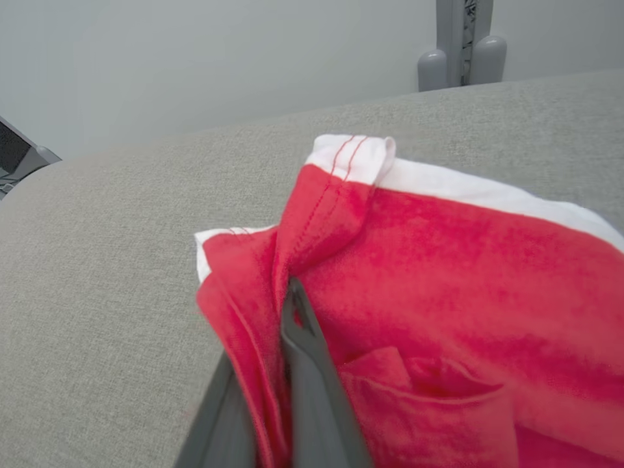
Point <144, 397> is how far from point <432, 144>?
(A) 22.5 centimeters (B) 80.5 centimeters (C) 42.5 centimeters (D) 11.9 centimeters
A
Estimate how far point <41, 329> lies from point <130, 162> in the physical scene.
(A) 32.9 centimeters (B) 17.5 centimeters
B
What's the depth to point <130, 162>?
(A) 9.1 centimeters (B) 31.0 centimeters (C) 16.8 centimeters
B
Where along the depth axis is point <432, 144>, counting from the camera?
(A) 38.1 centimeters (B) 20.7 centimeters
B
